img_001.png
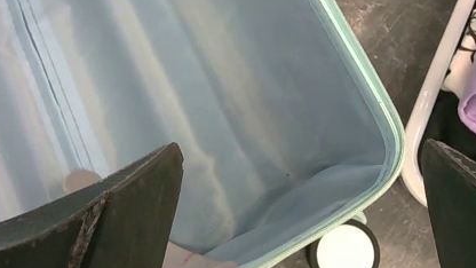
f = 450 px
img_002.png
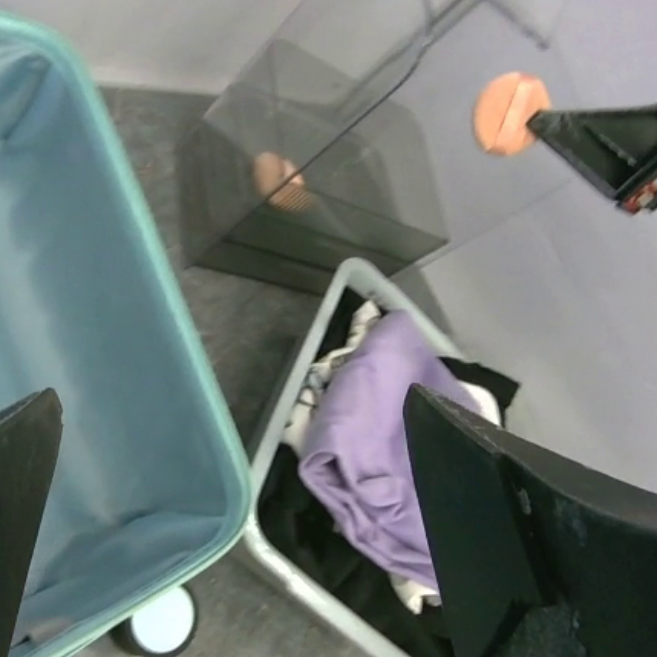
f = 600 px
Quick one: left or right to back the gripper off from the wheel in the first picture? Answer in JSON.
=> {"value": "left"}
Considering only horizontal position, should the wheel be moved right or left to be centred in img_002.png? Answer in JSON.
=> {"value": "right"}
